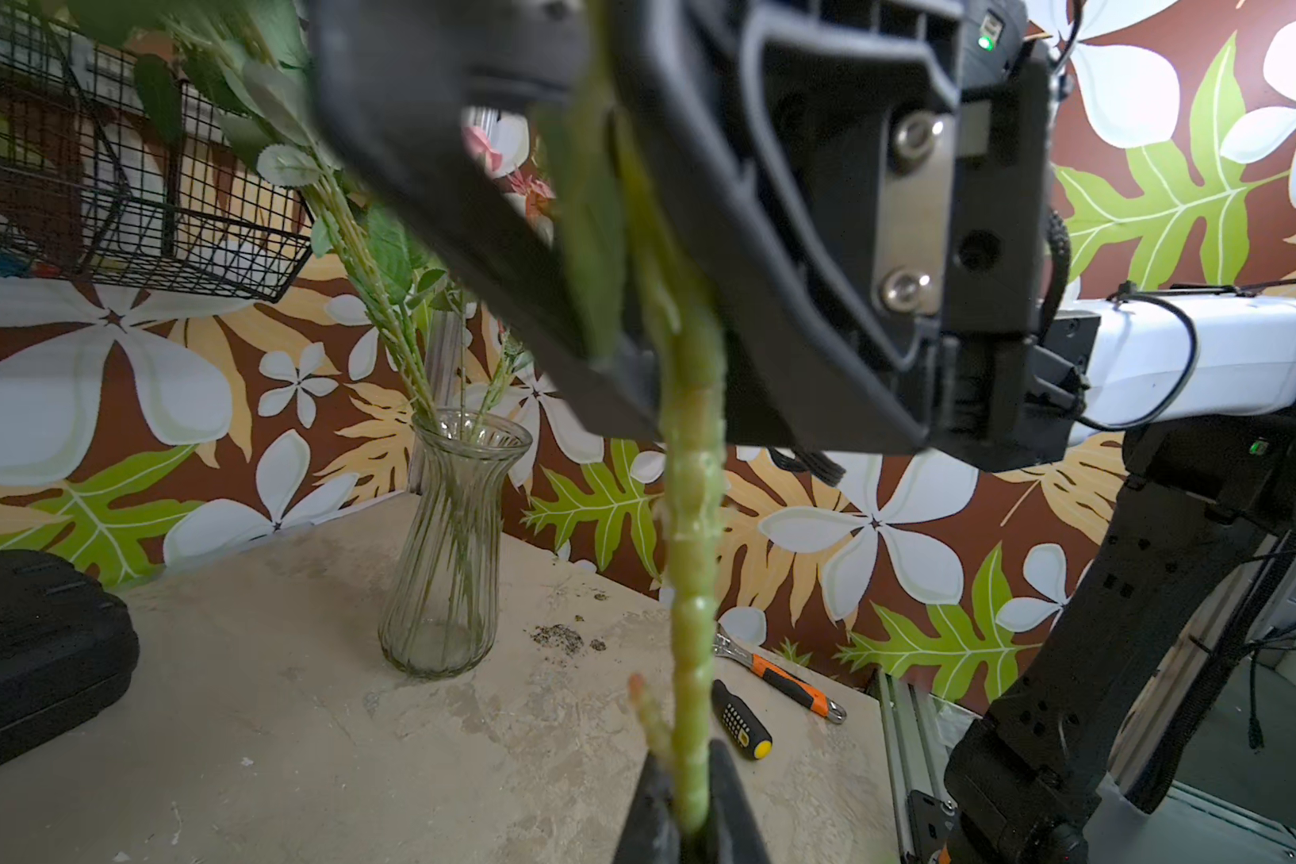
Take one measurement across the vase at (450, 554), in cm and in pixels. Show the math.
Actual size ~ 22.3 cm
Opposite edges: (431, 677), (474, 413)
Size in pixels = sqrt((474 - 431)**2 + (677 - 413)**2) = 267 px
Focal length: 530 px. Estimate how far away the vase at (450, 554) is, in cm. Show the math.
Distance = focal length * actual size / size in pixels = 530 * 22.3 / 267 = 44.3 cm
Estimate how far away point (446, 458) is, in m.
0.429
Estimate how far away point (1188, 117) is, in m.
0.521
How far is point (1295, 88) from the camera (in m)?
0.497
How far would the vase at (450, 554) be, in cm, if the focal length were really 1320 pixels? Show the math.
Distance = focal length * actual size / size in pixels = 1320 * 22.3 / 267 = 110.2 cm
